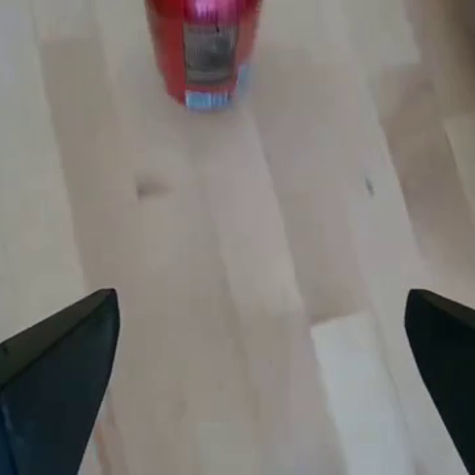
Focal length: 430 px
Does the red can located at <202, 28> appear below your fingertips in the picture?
no
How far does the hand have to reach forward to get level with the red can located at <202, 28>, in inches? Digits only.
5.2
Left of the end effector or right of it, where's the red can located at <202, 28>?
left
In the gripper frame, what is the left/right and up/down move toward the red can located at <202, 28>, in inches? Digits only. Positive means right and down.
(-1.0, -3.1)
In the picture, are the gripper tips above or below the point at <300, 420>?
above
